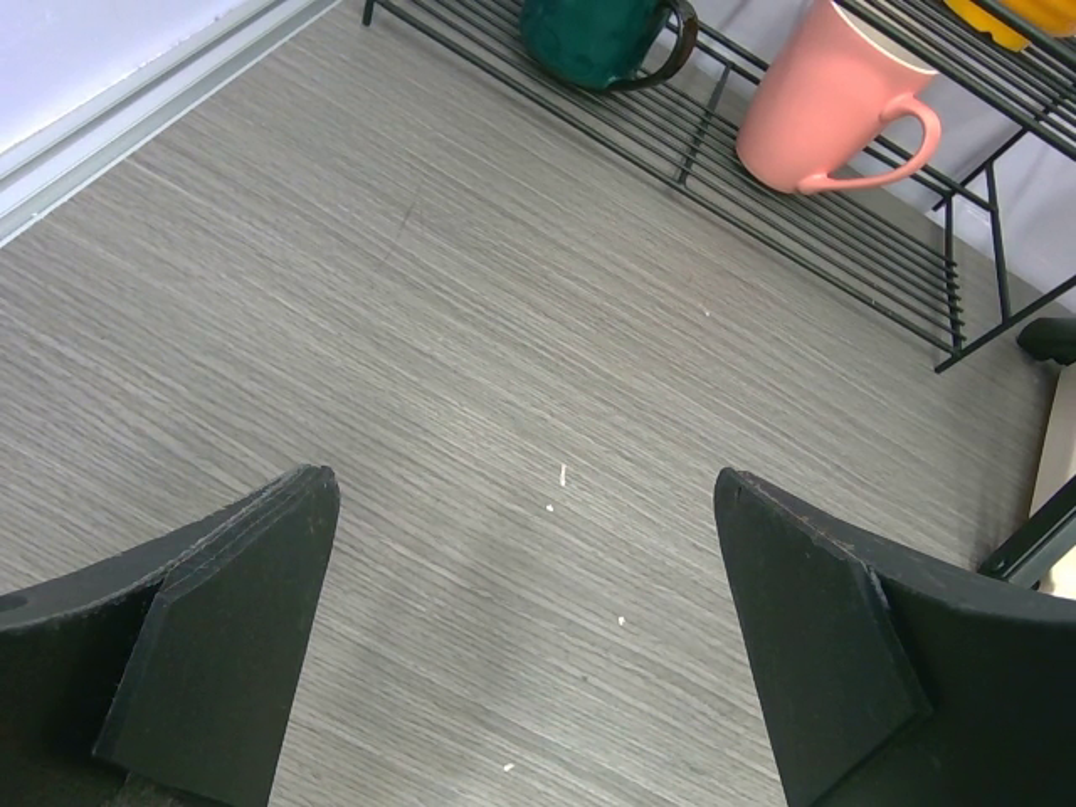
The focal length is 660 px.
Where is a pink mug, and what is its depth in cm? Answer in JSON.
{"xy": [843, 79], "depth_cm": 35.2}
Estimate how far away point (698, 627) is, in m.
0.283
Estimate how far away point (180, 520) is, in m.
0.233
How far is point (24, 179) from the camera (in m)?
0.271
